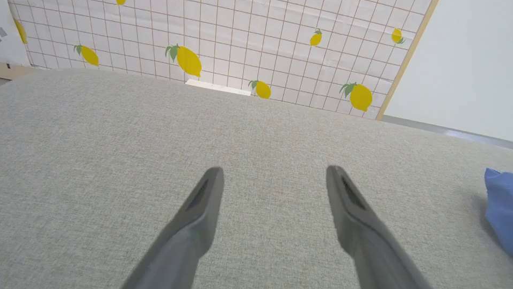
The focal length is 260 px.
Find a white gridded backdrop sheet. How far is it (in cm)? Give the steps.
Position in the image: (247, 27)
Endpoints: (26, 45), (410, 45)
Span in the image = 410 − 26 = 384 px
Real span ≈ 124.6 cm
Distance from the camera = focal length × real span / span in the image = 260 × 124.6 / 384 = 84.4 cm
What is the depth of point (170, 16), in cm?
76.7
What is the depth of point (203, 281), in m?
0.159
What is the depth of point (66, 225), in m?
0.172
